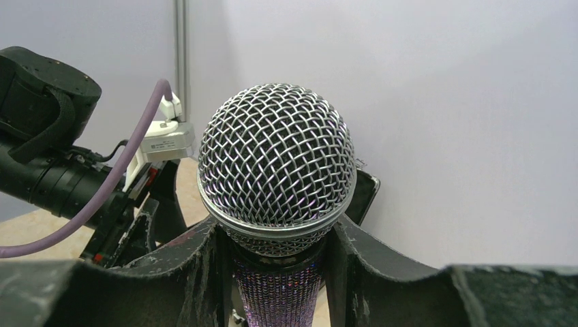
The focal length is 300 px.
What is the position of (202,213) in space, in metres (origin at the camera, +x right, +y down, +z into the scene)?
(-0.223, 0.124, 0.761)

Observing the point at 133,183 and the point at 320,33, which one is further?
the point at 320,33

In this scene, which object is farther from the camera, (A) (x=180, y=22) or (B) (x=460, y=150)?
(A) (x=180, y=22)

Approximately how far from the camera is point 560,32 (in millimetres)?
439

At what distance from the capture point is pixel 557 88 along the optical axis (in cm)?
45.7

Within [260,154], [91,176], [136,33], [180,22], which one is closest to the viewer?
[260,154]

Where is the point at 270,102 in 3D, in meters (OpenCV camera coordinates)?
(-0.006, -0.020, 0.092)

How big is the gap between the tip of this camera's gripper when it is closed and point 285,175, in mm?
68

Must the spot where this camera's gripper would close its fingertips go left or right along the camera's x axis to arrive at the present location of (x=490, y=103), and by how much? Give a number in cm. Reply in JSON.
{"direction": "right", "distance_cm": 35.7}

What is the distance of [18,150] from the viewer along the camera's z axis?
23.2 cm

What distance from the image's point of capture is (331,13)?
620mm

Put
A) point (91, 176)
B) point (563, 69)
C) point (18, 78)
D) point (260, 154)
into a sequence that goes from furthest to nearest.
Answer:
1. point (563, 69)
2. point (91, 176)
3. point (18, 78)
4. point (260, 154)

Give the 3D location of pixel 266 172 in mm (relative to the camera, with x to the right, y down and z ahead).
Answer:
(-7, 2, 84)

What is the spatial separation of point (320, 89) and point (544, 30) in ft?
1.317

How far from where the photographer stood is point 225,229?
9.7 cm

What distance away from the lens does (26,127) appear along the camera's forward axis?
8.89 inches

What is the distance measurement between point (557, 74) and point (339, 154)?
55.9cm

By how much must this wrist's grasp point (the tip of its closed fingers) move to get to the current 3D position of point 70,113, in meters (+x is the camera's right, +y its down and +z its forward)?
(-0.168, -0.062, 0.081)

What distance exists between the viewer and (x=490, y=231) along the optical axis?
0.572m

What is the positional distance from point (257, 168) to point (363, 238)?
45 millimetres

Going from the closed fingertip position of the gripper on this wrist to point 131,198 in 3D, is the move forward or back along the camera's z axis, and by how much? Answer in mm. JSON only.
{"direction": "forward", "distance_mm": 109}

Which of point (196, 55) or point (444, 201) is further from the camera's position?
point (196, 55)

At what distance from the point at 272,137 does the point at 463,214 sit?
629mm

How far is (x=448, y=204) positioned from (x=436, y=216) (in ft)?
0.133

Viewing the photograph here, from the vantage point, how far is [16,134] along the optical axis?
22.8 centimetres

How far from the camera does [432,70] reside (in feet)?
1.796

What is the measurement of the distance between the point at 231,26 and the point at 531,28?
63.7 centimetres
